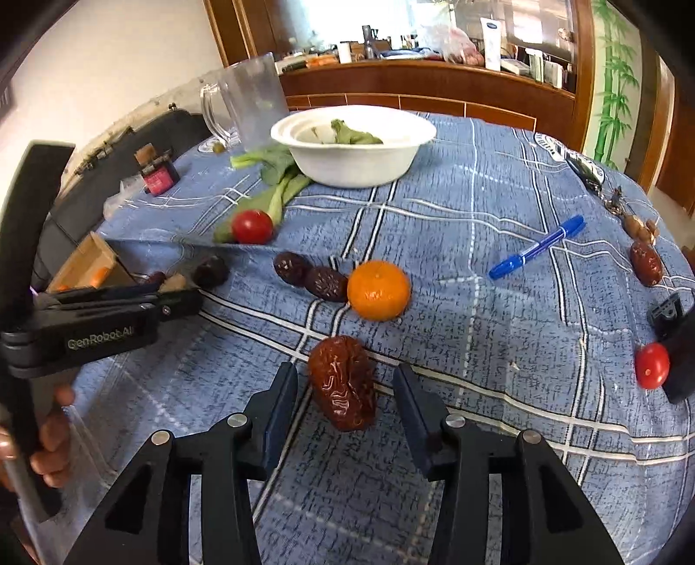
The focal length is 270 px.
The surface at (215, 178) appears at a camera distance of 314 millimeters.
Looking through the camera, the surface at (329, 349) is about 120 millimeters away.
Checking the surface at (247, 261) against the surface at (382, 117), the farther from the camera turns out to be the surface at (382, 117).
In this photo, of the surface at (401, 356) and the surface at (219, 199), the more distant one is the surface at (219, 199).
The distance from the camera to the surface at (358, 307) is 139 millimeters.
